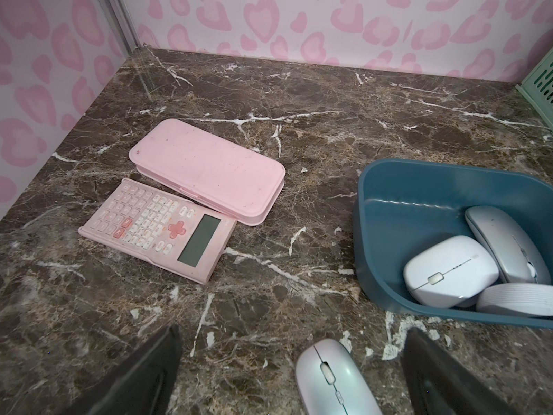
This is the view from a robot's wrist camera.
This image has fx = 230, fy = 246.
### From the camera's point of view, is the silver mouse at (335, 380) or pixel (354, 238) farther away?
Pixel (354, 238).

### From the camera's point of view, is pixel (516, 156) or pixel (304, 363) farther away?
Pixel (516, 156).

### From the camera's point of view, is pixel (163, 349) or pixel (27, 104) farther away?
Pixel (27, 104).

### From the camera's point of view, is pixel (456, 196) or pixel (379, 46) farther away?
Pixel (379, 46).

